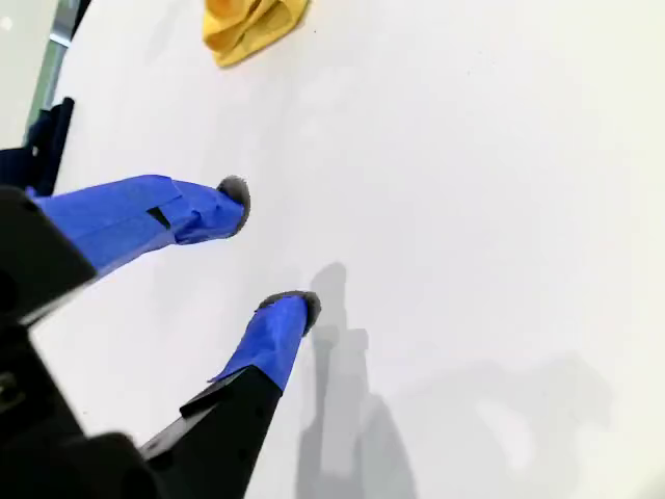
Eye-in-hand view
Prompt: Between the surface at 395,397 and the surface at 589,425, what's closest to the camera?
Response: The surface at 589,425

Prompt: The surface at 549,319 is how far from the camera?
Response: About 12.3 cm

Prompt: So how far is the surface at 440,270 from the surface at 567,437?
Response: About 5.7 cm

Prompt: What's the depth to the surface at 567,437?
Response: About 11.5 cm

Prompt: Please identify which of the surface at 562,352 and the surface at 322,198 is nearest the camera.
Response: The surface at 562,352

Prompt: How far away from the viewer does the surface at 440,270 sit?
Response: About 14.9 cm

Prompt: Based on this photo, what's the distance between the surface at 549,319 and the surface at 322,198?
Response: About 10.3 cm

